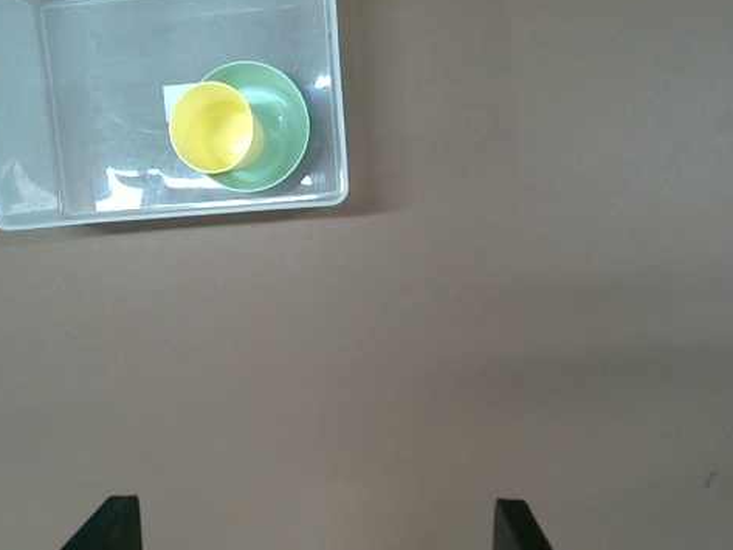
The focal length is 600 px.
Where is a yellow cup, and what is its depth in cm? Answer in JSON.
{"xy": [217, 135], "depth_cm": 54.7}
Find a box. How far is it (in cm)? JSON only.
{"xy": [87, 24], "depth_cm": 60.0}
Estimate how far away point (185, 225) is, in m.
0.621
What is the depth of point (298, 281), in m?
0.622
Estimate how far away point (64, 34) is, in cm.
60.2
